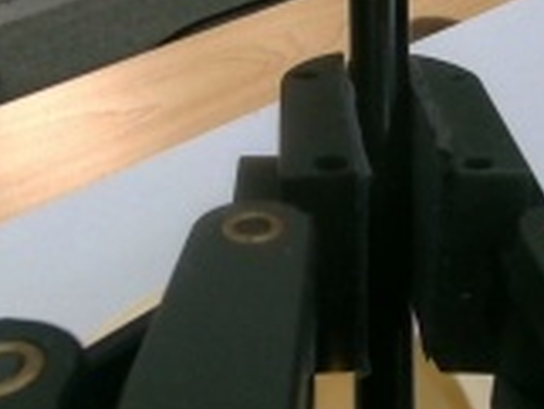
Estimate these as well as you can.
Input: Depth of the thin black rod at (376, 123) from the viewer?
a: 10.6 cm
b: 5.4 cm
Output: a
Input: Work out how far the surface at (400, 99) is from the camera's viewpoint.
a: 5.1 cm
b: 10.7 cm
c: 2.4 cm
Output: b
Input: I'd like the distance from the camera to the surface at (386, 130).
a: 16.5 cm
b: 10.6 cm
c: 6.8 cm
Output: b
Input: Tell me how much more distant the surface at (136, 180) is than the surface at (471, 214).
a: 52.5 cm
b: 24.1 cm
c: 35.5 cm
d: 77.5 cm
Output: b
